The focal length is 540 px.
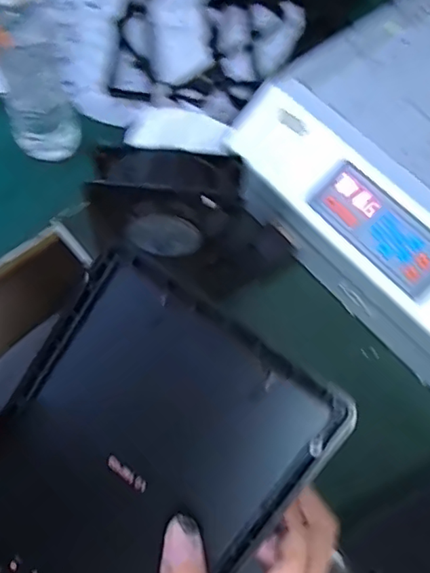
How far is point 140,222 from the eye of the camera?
0.438m

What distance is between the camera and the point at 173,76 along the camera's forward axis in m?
0.589

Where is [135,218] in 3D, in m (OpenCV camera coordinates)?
(-0.065, -0.055, 0.436)

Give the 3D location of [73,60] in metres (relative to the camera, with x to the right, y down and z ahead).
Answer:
(-0.162, -0.256, 0.618)

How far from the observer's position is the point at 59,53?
0.611 meters

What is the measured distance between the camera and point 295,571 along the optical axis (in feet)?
0.677

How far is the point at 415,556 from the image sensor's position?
37.9 cm

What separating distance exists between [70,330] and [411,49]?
15.87 inches

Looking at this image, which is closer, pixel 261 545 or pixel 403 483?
pixel 261 545

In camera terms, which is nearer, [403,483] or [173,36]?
[403,483]

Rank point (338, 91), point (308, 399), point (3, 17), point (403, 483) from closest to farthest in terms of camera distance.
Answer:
point (308, 399) → point (403, 483) → point (338, 91) → point (3, 17)

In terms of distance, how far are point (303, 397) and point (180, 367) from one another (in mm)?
51

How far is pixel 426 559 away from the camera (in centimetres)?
37.8

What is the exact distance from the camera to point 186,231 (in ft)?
1.456

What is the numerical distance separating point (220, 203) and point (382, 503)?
0.821 feet

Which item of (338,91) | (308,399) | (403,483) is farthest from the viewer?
(338,91)

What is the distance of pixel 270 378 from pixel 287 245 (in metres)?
0.306

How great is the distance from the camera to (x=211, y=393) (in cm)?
21.9

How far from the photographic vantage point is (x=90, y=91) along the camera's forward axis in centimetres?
60.8

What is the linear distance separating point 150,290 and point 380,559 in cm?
28.6

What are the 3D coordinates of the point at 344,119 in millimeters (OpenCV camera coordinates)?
(100, -131, 443)

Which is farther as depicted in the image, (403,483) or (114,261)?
(403,483)

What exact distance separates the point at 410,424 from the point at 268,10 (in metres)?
0.452
